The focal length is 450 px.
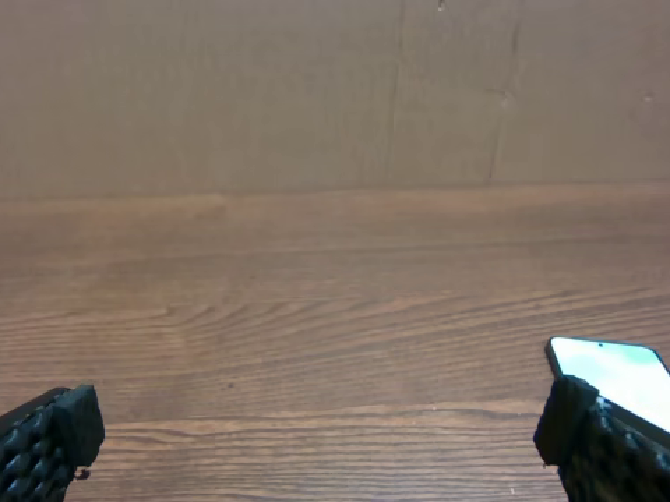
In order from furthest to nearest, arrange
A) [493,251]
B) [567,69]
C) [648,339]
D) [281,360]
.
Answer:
[567,69]
[493,251]
[648,339]
[281,360]

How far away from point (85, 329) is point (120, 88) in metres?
0.322

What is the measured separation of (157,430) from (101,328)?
0.410 feet

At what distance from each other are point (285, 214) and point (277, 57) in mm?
188

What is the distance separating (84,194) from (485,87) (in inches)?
21.47

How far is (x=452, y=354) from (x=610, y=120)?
1.536 feet

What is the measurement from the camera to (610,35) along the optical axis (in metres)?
0.579

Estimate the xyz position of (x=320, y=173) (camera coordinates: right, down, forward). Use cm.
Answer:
(-2.1, -10.5, 61.6)

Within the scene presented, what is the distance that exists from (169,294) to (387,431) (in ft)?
0.758

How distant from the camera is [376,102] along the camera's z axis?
58.2 centimetres

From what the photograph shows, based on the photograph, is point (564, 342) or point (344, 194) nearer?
point (564, 342)

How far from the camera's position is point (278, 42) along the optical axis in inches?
21.09

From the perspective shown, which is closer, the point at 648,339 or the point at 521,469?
the point at 521,469

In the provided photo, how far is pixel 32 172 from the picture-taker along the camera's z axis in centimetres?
56.8

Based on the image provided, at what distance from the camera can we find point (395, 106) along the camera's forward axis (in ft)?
1.926

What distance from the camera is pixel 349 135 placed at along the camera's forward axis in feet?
1.961

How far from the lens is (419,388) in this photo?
0.323 meters

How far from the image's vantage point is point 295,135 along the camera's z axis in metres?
0.589

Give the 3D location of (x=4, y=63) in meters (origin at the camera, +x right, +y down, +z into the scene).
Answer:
(-0.390, -0.222, 0.507)

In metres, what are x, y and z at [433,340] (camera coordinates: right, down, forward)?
(0.078, 0.072, 0.367)

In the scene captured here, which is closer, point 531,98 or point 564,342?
point 564,342

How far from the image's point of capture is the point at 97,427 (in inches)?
3.73

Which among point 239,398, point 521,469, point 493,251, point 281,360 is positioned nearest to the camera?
point 521,469
